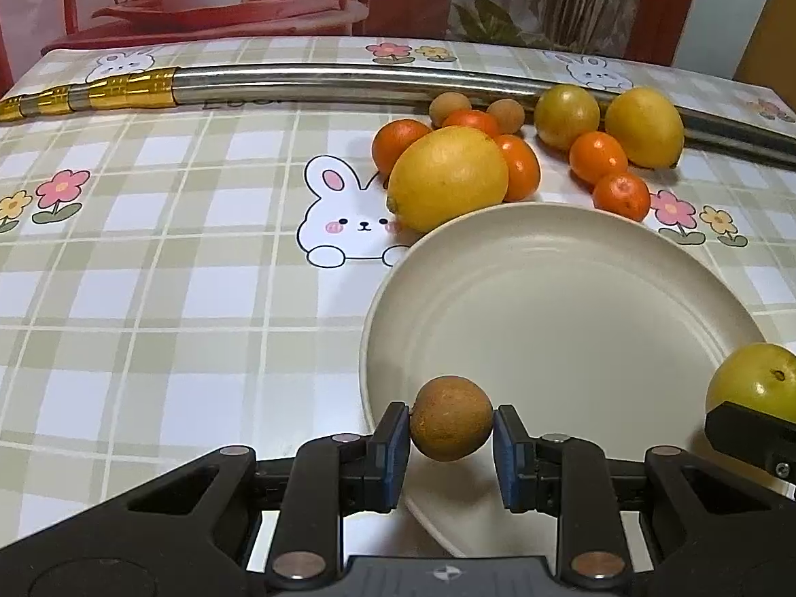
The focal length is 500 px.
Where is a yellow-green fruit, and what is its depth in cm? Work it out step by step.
Position in the image: (452, 173)
Edge pixels: (387, 199), (502, 153)
Size in pixels = √((502 - 387)² + (199 - 153)²) = 124 px
Physical size ≈ 6.0 cm
Depth = focal length · physical size / size in pixels = 500 · 6.0 / 124 = 24.2 cm
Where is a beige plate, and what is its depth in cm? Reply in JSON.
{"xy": [580, 317], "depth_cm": 23.1}
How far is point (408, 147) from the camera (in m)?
0.244
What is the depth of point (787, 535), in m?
0.056
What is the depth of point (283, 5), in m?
0.542
